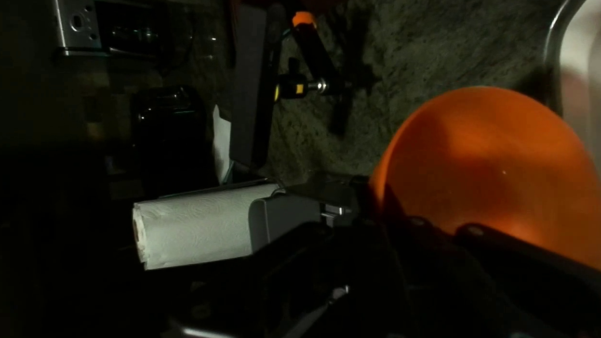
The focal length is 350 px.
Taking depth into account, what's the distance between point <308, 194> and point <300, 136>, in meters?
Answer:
0.229
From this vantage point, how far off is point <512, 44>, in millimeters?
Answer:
343
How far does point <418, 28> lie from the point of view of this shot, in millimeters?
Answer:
427
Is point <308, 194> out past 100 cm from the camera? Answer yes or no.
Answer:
No.
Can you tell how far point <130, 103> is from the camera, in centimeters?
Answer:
119.8
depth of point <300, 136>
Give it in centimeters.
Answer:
68.0
